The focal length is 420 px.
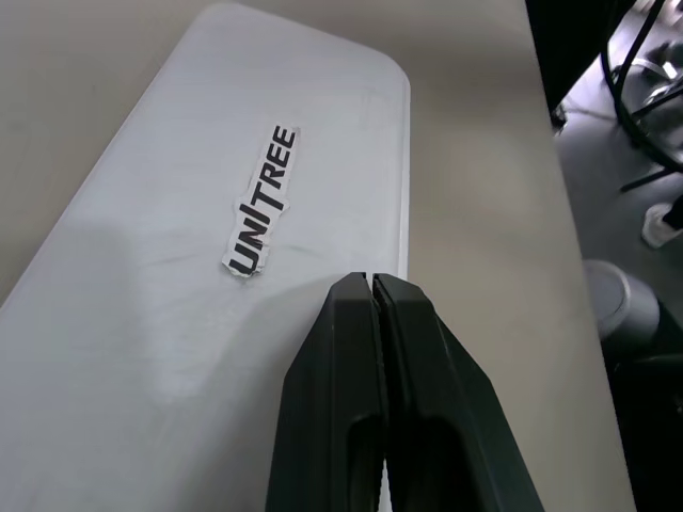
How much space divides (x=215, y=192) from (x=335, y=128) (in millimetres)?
51

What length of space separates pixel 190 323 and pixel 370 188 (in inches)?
2.75

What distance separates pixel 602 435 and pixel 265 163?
0.469 ft

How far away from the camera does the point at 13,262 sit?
88 mm

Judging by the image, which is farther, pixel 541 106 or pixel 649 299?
pixel 649 299

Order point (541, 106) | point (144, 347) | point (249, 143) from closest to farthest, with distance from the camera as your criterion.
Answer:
point (144, 347) < point (249, 143) < point (541, 106)

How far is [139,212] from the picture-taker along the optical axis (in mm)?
105

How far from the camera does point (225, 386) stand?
8.9 centimetres

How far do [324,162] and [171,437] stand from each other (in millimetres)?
86

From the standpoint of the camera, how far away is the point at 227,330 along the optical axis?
0.10 meters

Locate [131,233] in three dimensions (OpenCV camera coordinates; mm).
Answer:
(-51, -6, 102)

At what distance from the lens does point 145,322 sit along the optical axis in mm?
92

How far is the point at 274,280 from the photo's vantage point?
4.11 inches

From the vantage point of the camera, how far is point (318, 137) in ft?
0.45

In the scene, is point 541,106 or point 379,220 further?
point 541,106

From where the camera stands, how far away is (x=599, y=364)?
15.8 centimetres

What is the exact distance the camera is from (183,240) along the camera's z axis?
0.10 meters

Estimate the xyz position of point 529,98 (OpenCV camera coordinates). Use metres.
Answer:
(0.113, -0.096, 0.249)

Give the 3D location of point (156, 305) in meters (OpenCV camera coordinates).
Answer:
(-0.042, 0.011, 0.095)

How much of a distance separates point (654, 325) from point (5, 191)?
40.9 centimetres

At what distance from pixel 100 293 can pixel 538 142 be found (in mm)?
221

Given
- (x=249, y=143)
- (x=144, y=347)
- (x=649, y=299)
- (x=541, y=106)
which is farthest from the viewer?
(x=649, y=299)

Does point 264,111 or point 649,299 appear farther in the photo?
point 649,299
